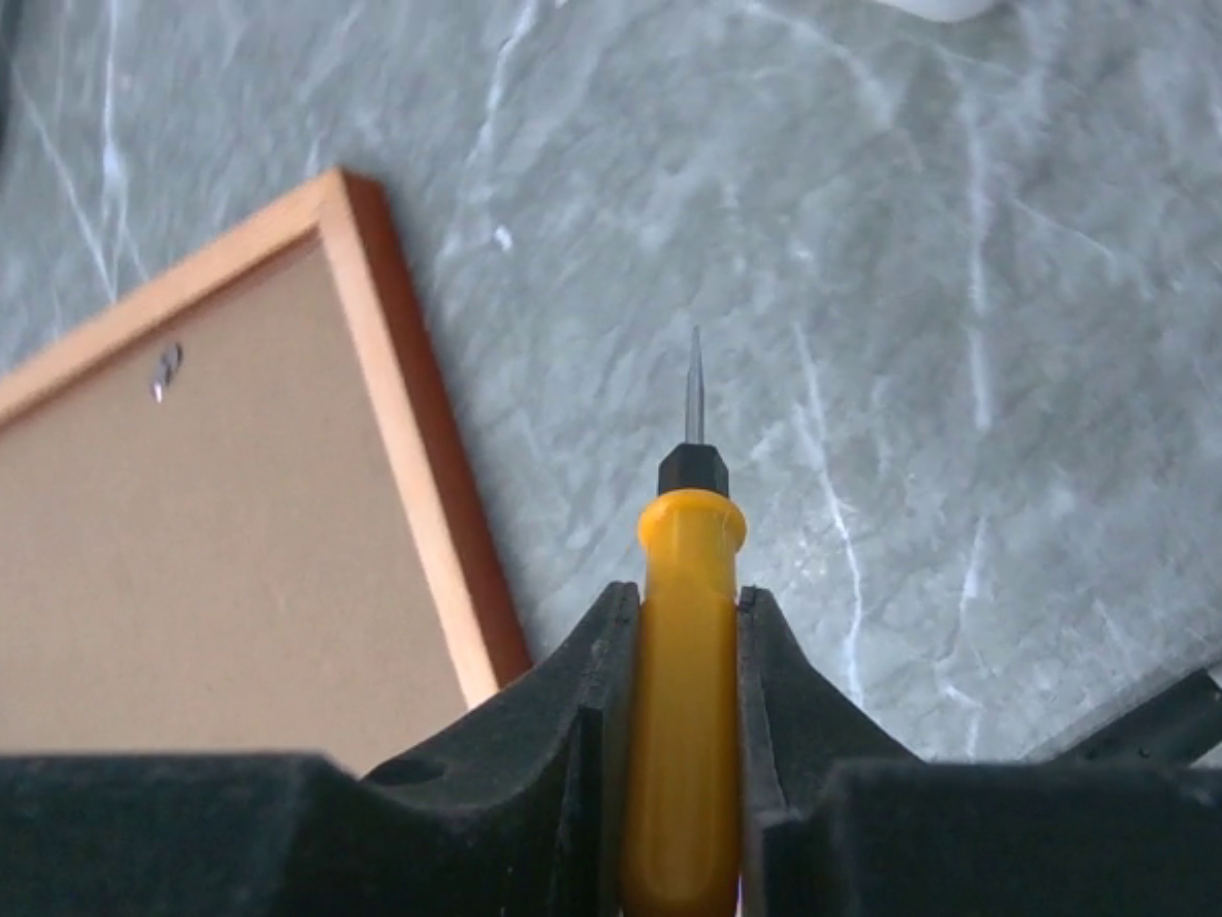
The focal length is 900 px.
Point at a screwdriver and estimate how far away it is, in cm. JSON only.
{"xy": [684, 841], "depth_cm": 9.9}
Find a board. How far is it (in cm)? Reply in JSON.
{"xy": [168, 562], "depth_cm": 33.7}
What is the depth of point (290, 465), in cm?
30.9
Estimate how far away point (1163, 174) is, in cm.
20.7
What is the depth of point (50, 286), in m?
0.362
